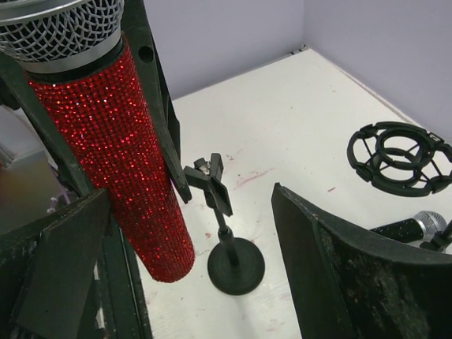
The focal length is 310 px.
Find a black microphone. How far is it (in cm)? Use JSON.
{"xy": [421, 228], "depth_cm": 53.3}
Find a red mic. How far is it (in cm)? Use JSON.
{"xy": [51, 13], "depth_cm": 8.4}
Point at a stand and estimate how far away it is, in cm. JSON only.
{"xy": [235, 266], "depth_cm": 58.4}
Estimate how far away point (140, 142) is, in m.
0.14
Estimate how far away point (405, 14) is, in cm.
65.5
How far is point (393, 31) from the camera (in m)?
0.70
